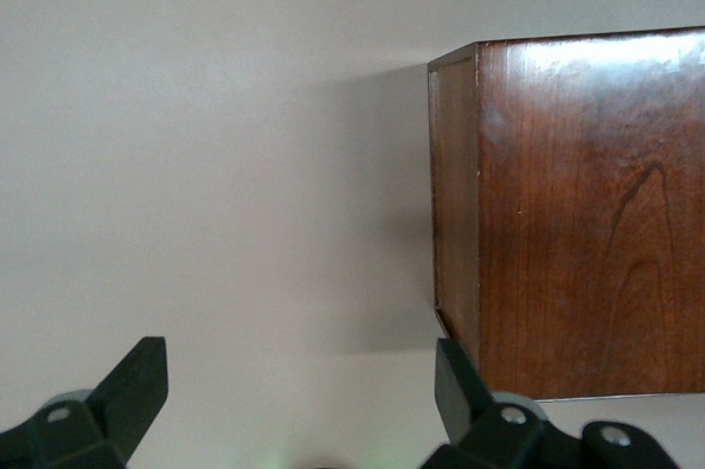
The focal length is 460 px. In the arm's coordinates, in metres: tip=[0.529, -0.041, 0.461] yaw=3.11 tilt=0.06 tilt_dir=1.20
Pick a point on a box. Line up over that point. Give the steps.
Box: pixel (587, 209)
Spot straight below the gripper: (328, 187)
Error right in the image ≈ 0.237 m
Error up in the image ≈ 0.005 m, ignoring height (the point only appears below the landing spot because of the viewpoint)
Image right, in the arm's axes = (cos(yaw), sin(yaw)) = (cos(3.11), sin(3.11)) = (-1.000, 0.032)
Image up, in the arm's axes = (-sin(yaw), cos(yaw)) = (-0.032, -1.000)
Move = error right × image right + error up × image up = 0.237 × (-1.000, 0.032) + 0.005 × (-0.032, -1.000) = (-0.237, 0.003) m
New position = tip + move = (0.529, -0.041) + (-0.237, 0.003) = (0.292, -0.038) m
Length of the move = √((-0.237)² + 0.003²) = 0.237 m
Already lined up (within 0.02 m)? 0.237 ≥ 0.02, so no
